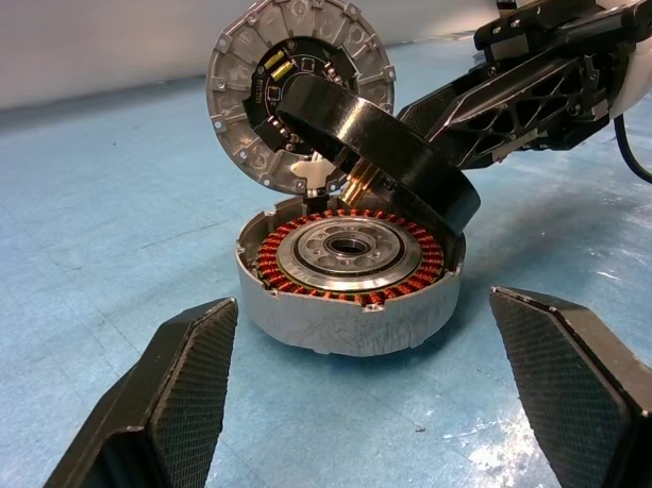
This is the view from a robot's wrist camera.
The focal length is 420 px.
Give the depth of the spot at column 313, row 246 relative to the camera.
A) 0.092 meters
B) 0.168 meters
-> B) 0.168 meters
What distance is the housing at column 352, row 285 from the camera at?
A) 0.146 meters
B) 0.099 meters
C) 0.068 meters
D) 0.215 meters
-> A) 0.146 meters
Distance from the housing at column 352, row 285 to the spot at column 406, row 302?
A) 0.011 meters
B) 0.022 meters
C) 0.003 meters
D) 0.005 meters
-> B) 0.022 meters
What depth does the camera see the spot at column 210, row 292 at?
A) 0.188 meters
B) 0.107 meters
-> A) 0.188 meters
